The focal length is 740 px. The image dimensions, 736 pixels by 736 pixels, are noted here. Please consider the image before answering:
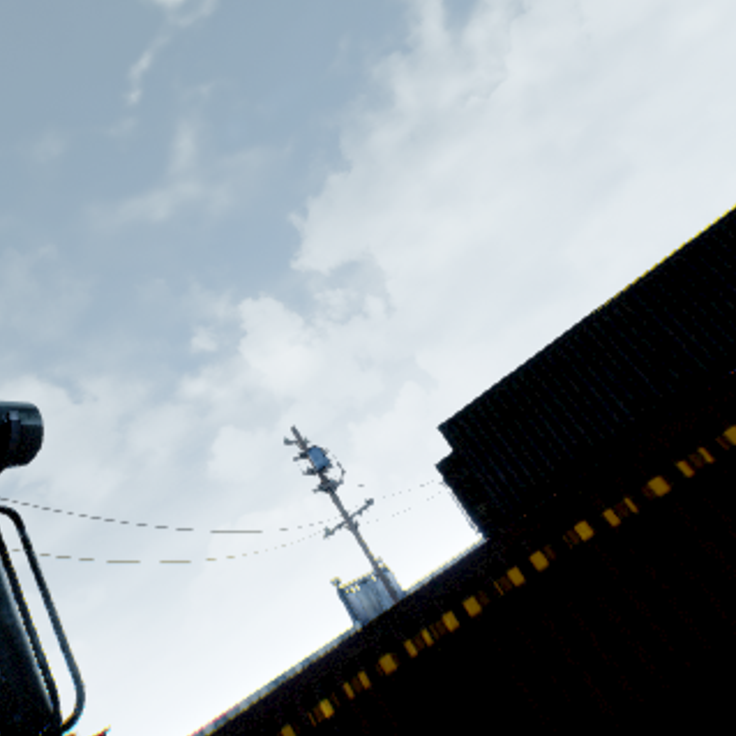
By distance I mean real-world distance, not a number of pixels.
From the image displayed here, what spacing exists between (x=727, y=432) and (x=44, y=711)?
24.4 feet

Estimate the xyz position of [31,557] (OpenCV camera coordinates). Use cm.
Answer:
(-393, 212, 874)

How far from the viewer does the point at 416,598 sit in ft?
29.9

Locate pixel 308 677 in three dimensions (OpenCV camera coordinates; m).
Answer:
(-0.78, 3.47, 9.48)

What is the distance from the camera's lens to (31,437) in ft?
29.4

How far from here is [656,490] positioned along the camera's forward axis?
836 centimetres

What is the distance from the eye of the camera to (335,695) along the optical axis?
940cm

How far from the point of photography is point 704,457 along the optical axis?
8220 mm

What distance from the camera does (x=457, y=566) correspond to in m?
8.97

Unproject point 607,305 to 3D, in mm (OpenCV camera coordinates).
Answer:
(6216, -1852, 20422)

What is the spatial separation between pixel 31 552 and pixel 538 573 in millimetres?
5686

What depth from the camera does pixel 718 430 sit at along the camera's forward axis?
8198mm

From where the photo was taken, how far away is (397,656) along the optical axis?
9.18 meters

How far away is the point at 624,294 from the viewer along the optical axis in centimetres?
2030
